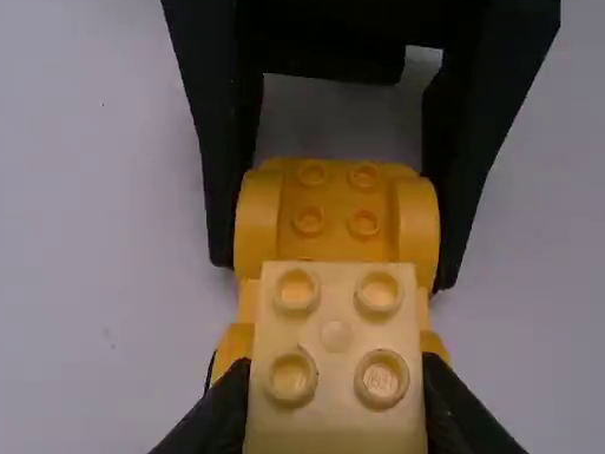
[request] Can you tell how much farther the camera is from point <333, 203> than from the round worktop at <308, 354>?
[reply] There isn't a round worktop in this view.
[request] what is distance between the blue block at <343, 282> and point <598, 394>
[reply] I don't see the blue block anywhere in the frame.
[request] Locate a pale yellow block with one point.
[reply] <336, 322>
